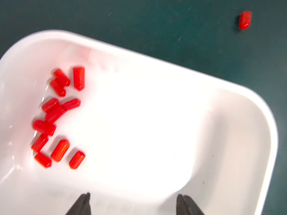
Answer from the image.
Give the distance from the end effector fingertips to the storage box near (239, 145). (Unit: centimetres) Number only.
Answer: 15.2
